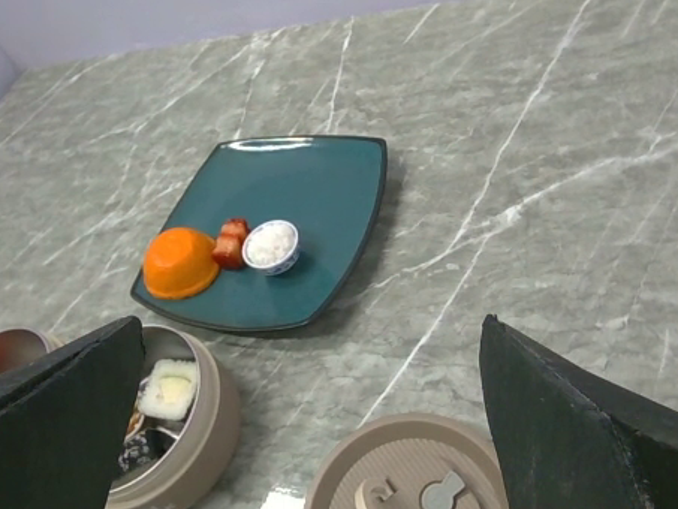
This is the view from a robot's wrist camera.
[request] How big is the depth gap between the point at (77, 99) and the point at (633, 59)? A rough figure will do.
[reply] ~291 millimeters
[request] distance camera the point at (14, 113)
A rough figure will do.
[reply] ~786 millimeters
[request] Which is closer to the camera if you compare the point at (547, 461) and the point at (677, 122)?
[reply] The point at (547, 461)
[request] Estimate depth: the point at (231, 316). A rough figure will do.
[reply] ~414 millimeters
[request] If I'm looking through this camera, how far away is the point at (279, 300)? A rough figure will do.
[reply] ~410 millimeters
